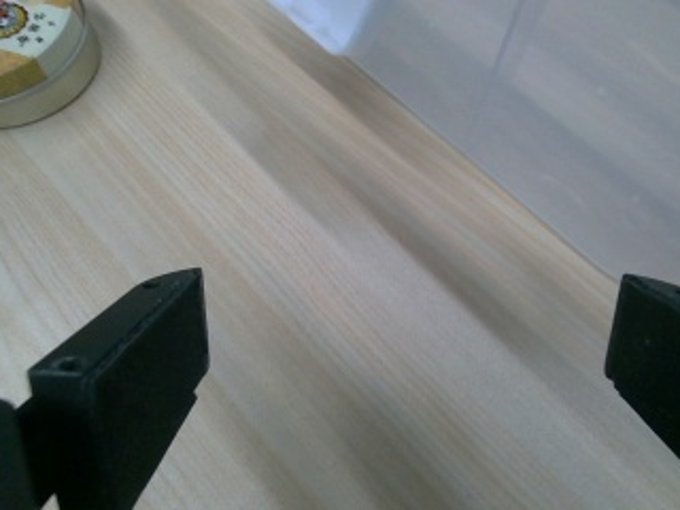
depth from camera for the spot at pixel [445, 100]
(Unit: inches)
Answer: 7.4 in
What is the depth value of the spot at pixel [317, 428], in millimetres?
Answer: 140 mm
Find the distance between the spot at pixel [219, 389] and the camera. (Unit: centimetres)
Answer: 14.5 cm
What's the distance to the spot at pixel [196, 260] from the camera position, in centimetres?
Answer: 16.1 cm
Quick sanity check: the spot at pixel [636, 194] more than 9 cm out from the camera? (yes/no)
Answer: yes
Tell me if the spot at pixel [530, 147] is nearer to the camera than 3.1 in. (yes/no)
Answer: no
